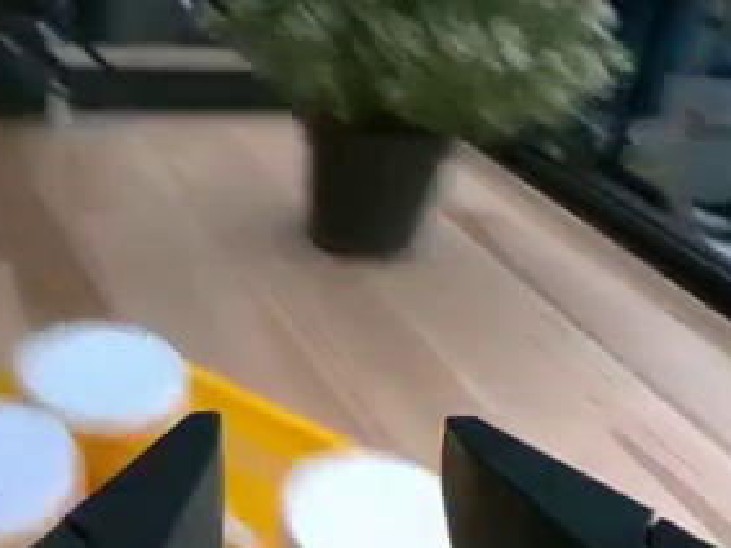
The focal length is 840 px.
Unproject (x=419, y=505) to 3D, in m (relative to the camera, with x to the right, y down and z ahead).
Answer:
(0.012, 0.054, 0.198)

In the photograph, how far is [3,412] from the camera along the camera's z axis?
0.643 ft

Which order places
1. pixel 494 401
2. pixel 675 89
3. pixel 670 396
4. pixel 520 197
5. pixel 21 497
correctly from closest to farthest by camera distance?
pixel 21 497 < pixel 494 401 < pixel 670 396 < pixel 520 197 < pixel 675 89

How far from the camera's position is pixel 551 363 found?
0.406 meters

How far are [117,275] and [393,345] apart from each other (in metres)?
0.139

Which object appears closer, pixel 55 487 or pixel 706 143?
pixel 55 487

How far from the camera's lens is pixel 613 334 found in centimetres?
44.1

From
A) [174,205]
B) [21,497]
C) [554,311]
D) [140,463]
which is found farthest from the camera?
[174,205]

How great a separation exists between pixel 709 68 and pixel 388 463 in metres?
3.260

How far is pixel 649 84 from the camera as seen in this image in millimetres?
3210

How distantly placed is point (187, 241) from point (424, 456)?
195 mm

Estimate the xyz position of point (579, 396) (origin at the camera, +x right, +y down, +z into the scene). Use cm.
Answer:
(9.4, 5.5, 38.5)

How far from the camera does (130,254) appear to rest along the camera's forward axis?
0.425 meters

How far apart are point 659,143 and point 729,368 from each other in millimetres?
3160

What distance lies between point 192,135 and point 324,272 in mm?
209

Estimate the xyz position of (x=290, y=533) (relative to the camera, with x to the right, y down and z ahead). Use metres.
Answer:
(-0.017, 0.057, 0.183)

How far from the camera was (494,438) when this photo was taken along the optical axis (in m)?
0.098

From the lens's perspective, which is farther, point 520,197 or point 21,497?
point 520,197

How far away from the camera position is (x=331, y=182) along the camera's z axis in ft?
1.458

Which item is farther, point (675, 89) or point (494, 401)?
point (675, 89)

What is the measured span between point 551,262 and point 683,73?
9.627 ft

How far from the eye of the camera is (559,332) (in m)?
0.433

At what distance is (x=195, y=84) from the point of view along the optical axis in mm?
647
